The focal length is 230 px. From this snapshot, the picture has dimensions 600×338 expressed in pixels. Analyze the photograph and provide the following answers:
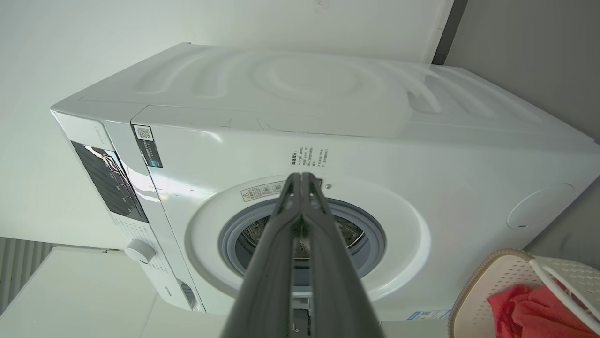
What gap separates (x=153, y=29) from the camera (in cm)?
74.4

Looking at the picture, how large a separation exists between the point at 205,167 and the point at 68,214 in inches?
58.86

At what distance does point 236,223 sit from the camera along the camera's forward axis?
1.397 feet

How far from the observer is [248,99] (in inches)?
14.31

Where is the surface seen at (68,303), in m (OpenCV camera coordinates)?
(-1.186, 0.711, 1.115)

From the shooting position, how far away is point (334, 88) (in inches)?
17.36

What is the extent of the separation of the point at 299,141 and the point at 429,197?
0.228 metres

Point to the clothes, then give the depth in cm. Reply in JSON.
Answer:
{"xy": [525, 304], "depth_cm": 39.2}

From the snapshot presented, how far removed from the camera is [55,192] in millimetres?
1141

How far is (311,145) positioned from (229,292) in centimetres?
48.3

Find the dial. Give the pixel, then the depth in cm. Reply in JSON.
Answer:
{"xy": [139, 251], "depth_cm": 44.3}

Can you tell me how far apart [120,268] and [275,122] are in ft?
5.054

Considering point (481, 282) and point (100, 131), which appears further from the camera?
point (481, 282)

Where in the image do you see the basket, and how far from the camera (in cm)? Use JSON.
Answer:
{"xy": [497, 276], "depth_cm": 42.9}

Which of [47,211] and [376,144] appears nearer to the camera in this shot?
[376,144]

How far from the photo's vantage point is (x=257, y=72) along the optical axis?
0.487m

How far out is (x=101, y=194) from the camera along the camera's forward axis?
15.05 inches

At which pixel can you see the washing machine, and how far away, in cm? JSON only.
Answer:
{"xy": [328, 93], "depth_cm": 41.6}

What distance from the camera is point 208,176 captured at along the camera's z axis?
333 millimetres

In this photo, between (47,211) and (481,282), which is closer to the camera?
(481,282)

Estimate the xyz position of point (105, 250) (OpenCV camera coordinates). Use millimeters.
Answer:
(-1181, 521, 1371)
